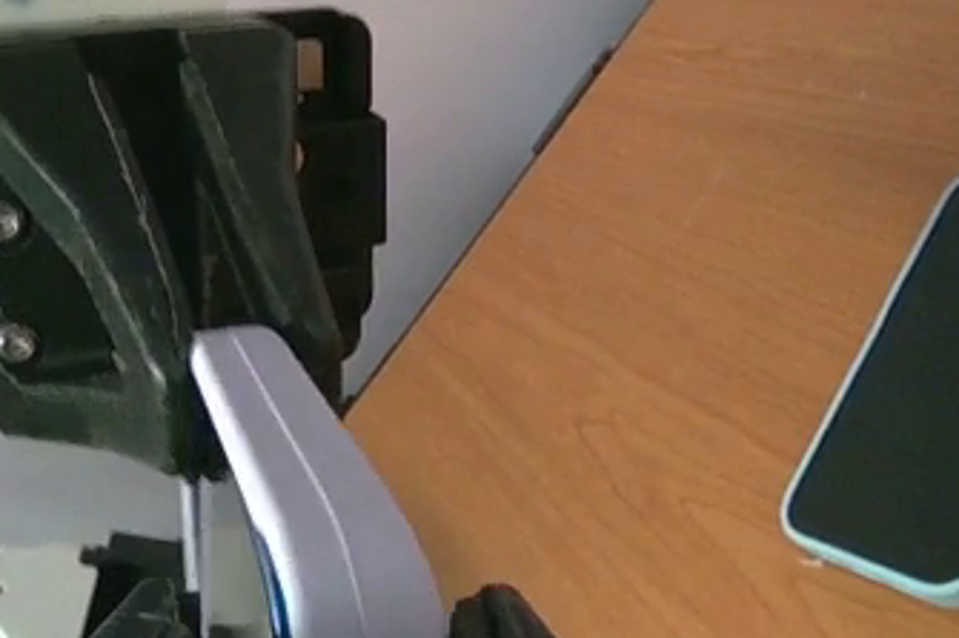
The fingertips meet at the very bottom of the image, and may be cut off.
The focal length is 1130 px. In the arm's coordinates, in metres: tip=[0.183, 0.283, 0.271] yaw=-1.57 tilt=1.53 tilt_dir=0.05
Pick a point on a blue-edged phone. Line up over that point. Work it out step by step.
Blue-edged phone: pixel (948, 430)
Spot straight below the gripper: below the image
Gap right in the image: about 0.010 m
Gap up in the image: about 0.203 m
Image right, in the arm's axes = (cos(yaw), sin(yaw)) = (cos(-1.57), sin(-1.57)) = (0.001, -1.000)
Image up, in the arm's axes = (-sin(yaw), cos(yaw)) = (1.000, 0.001)
Move = gap right * image right + gap up * image up = 0.010 * (0.001, -1.000) + 0.203 * (1.000, 0.001) = (0.203, -0.010) m
New position = tip + move = (0.183, 0.283) + (0.203, -0.010) = (0.386, 0.273) m
Distance to move = sqrt(0.203^2 + (-0.010)^2) = 0.203 m
Lined up before moving (within 0.02 m)? 0.203 >= 0.02, so no
